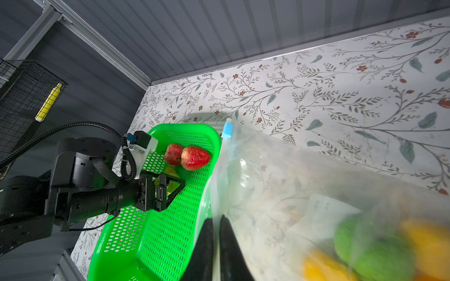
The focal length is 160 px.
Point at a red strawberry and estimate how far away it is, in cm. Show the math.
Position in the image: (196, 157)
Edges: (195, 147), (195, 169)
Size in pixels = 169 - 147 = 22 px
Physical size ≈ 5.3 cm
Distance = focal length * physical size / size in pixels = 160 * 5.3 / 22 = 38.5 cm
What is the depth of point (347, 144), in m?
0.282
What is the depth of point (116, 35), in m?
0.613
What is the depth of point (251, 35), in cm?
46.3
